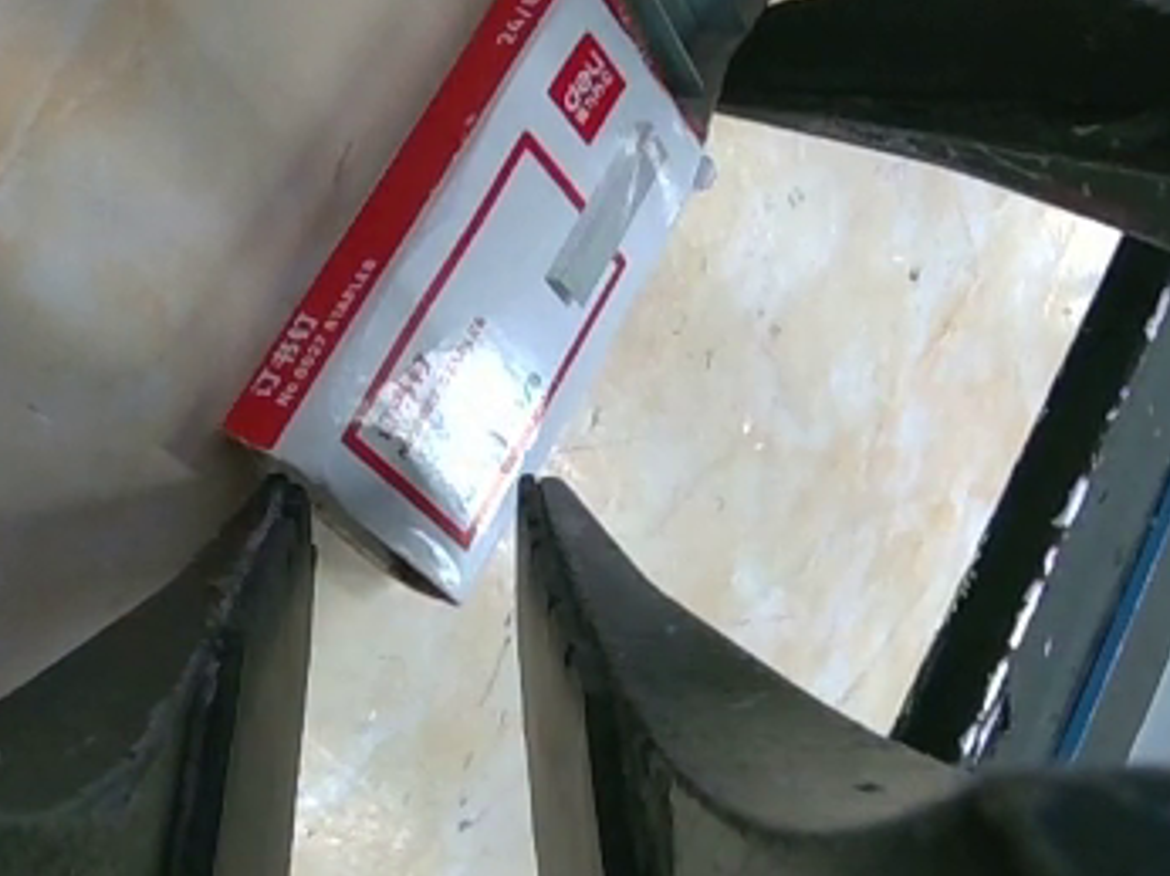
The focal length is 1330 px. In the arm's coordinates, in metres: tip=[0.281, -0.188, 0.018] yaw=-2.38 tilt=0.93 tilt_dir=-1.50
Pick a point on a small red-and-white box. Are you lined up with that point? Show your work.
Small red-and-white box: at (424, 377)
Going straight down, the gripper lands at: (413, 513)
Gap right in the picture ~ 0.002 m
Gap up in the picture ~ 0.016 m
Picture right, in the arm's axes = (cos(yaw), sin(yaw)) = (cos(-2.38), sin(-2.38)) = (-0.724, -0.690)
Picture up, in the arm's axes = (-sin(yaw), cos(yaw)) = (0.690, -0.724)
Move = gap right * picture right + gap up * picture up = 0.002 * (-0.724, -0.690) + 0.016 * (0.690, -0.724) = (0.010, -0.013) m
Target = tip + move = (0.281, -0.188) + (0.010, -0.013) = (0.291, -0.201) m
Length of the move = sqrt(0.010**2 + (-0.013)**2) = 0.016 m
Lined up (within 0.02 m)? 0.016 < 0.02, so yes
